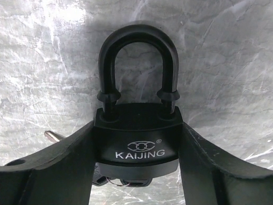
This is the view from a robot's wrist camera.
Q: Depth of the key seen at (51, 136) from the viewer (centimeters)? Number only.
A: 16.4
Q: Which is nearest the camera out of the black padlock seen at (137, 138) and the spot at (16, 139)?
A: black padlock seen at (137, 138)
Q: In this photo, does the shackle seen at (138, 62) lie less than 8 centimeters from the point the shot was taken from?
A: No
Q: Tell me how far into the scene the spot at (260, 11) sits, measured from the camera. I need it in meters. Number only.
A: 0.093
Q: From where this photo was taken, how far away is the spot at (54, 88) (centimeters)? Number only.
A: 13.2
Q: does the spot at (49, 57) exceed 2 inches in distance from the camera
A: Yes
